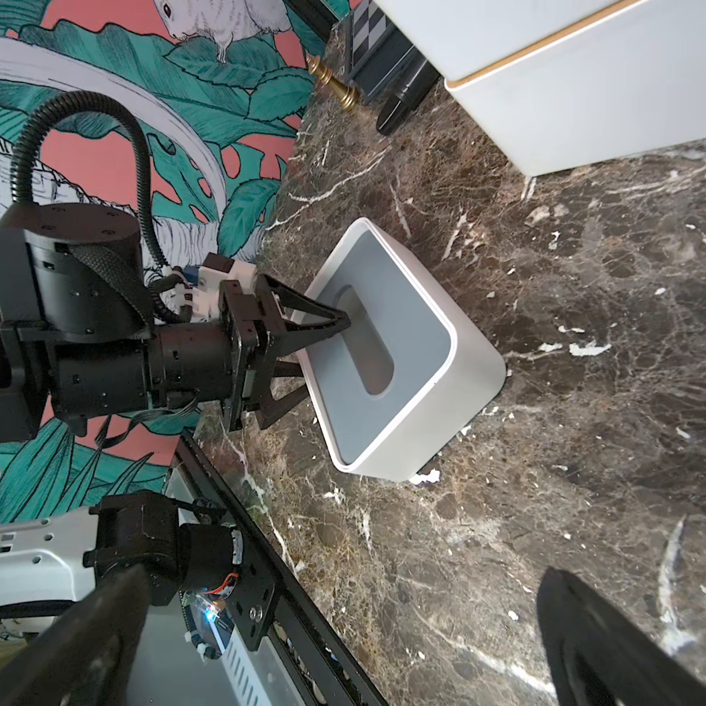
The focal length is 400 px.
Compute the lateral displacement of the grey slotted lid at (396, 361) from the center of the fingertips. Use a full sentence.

For the fingers to line up with the grey slotted lid at (396, 361), the hand should shift 37 millimeters right.

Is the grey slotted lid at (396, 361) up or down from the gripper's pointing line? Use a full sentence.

To aim directly at the grey slotted lid at (396, 361), the end effector must shift, in its own frame, down.

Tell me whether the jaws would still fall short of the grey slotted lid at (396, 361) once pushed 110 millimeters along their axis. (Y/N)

Y

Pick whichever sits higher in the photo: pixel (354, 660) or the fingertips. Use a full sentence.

The fingertips are higher in the photo.

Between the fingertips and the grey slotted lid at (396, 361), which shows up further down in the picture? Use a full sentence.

In the picture, the fingertips appear further down.

